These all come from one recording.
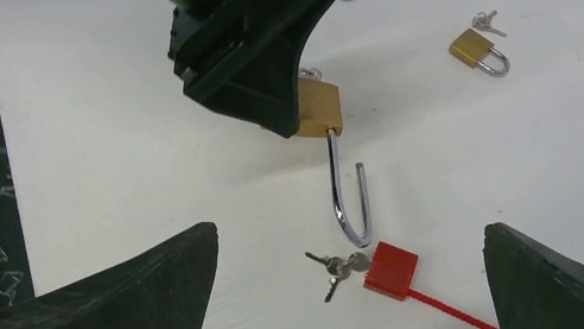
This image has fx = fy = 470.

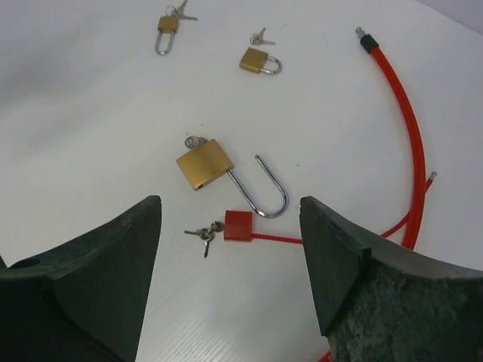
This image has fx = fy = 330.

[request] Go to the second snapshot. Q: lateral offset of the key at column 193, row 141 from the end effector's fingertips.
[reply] left: 5.0 cm
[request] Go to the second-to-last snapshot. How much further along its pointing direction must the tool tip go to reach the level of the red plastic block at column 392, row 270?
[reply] 7.8 cm
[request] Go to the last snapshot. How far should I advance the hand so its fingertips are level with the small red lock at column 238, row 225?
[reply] 10.2 cm
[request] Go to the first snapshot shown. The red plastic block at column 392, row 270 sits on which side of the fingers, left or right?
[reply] right
